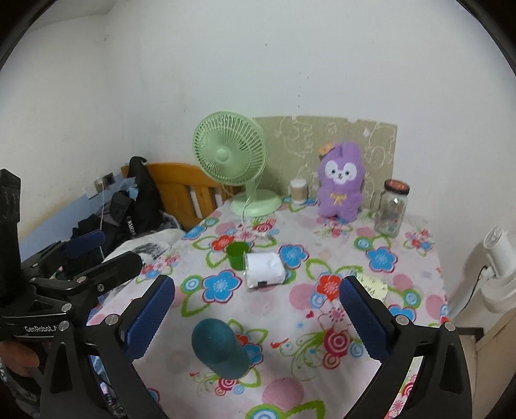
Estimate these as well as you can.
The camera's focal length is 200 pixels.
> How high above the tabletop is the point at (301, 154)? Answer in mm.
It's 156 mm up.
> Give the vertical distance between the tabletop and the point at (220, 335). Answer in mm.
It's 106 mm up.
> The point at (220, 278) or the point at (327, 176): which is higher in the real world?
The point at (327, 176) is higher.
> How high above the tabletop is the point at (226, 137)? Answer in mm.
It's 251 mm up.
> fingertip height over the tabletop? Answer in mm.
The drop is 214 mm.
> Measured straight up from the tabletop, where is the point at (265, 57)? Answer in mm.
It's 491 mm up.
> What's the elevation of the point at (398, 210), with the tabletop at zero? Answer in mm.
Its height is 84 mm.
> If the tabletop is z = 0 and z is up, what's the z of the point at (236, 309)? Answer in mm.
It's 0 mm up.
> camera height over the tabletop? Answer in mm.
The camera is at 314 mm.
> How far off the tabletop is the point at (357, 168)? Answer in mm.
Its height is 146 mm.
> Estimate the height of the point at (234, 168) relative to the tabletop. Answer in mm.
Its height is 168 mm.
